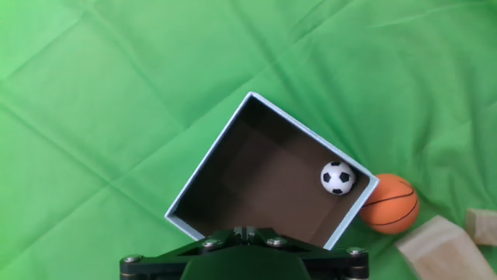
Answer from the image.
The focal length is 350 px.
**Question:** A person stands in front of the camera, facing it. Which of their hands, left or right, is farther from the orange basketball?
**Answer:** Right

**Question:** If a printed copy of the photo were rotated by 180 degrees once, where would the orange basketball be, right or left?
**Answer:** Left

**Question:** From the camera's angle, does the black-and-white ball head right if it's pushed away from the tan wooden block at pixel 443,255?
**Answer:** No

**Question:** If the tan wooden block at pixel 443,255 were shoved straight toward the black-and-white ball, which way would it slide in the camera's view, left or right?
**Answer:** Left

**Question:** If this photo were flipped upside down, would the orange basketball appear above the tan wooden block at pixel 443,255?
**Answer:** No

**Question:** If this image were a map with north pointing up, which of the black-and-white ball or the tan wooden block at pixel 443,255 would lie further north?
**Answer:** The black-and-white ball

